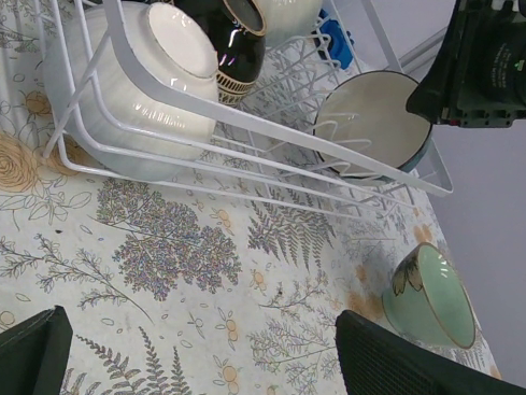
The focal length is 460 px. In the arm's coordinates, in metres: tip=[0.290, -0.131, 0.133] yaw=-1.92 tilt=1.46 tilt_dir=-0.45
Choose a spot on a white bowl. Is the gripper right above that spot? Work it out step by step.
White bowl: pixel (170, 42)
Where the gripper would land: (36, 392)
Gap right in the picture: about 0.002 m
Gap up in the picture: about 0.179 m
Picture right, in the arm's axes = (cos(yaw), sin(yaw)) = (cos(-1.92), sin(-1.92)) = (-0.342, -0.940)
Picture up, in the arm's axes = (-sin(yaw), cos(yaw)) = (0.940, -0.342)
Move = gap right * picture right + gap up * picture up = 0.002 * (-0.342, -0.940) + 0.179 * (0.940, -0.342) = (0.168, -0.063) m
Target = tip + move = (0.290, -0.131) + (0.168, -0.063) = (0.458, -0.194) m
Distance to move = sqrt(0.168^2 + (-0.063)^2) = 0.179 m
Lined up (within 0.02 m)? 0.179 >= 0.02, so no
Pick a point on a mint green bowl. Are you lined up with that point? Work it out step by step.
Mint green bowl: pixel (426, 300)
Where the gripper would land: (36, 392)
Gap right in the picture: about 0.348 m
Gap up in the picture: about 0.141 m
Picture right, in the arm's axes = (cos(yaw), sin(yaw)) = (cos(-1.92), sin(-1.92)) = (-0.342, -0.940)
Picture up, in the arm's axes = (-sin(yaw), cos(yaw)) = (0.940, -0.342)
Move = gap right * picture right + gap up * picture up = 0.348 * (-0.342, -0.940) + 0.141 * (0.940, -0.342) = (0.014, -0.375) m
Target = tip + move = (0.290, -0.131) + (0.014, -0.375) = (0.304, -0.506) m
Distance to move = sqrt(0.014^2 + (-0.375)^2) = 0.375 m
Lined up (within 0.02 m)? 0.375 >= 0.02, so no
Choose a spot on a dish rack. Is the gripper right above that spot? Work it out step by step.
Dish rack: pixel (258, 179)
Where the gripper would land: (36, 392)
Gap right in the picture: about 0.161 m
Gap up in the picture: about 0.220 m
Picture right, in the arm's axes = (cos(yaw), sin(yaw)) = (cos(-1.92), sin(-1.92)) = (-0.342, -0.940)
Picture up, in the arm's axes = (-sin(yaw), cos(yaw)) = (0.940, -0.342)
Move = gap right * picture right + gap up * picture up = 0.161 * (-0.342, -0.940) + 0.220 * (0.940, -0.342) = (0.152, -0.227) m
Target = tip + move = (0.290, -0.131) + (0.152, -0.227) = (0.442, -0.358) m
Distance to move = sqrt(0.152^2 + (-0.227)^2) = 0.273 m
Lined up (within 0.02 m)? 0.273 >= 0.02, so no
